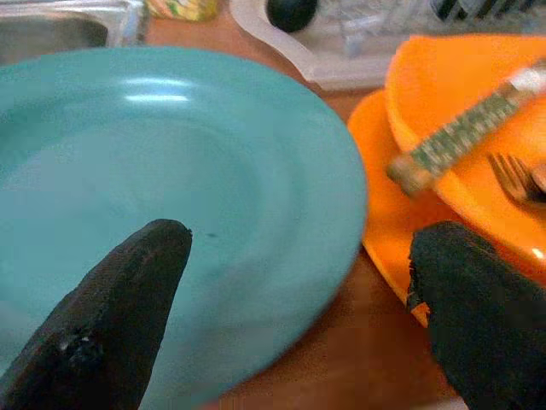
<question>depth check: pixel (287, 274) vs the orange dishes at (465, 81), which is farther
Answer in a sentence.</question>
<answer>Checking pixel (287, 274) against the orange dishes at (465, 81), the farther from the camera turns out to be the orange dishes at (465, 81).</answer>
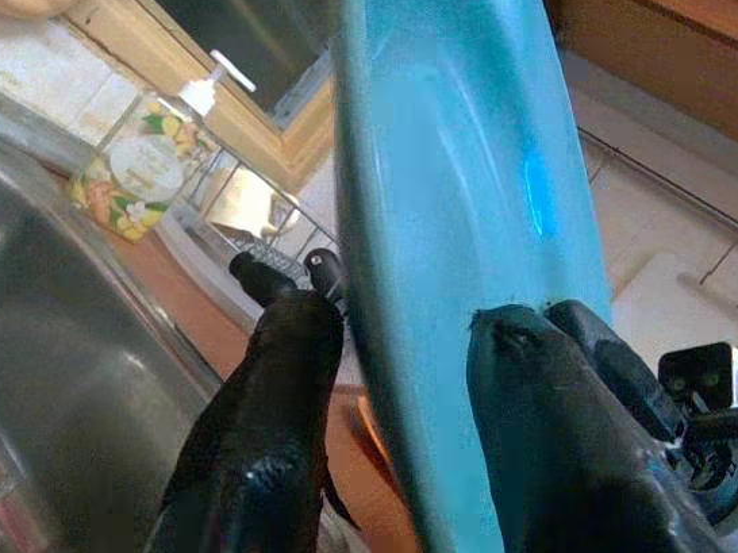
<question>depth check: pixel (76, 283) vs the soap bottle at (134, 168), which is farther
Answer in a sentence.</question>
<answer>Checking pixel (76, 283) against the soap bottle at (134, 168), the farther from the camera turns out to be the soap bottle at (134, 168).</answer>
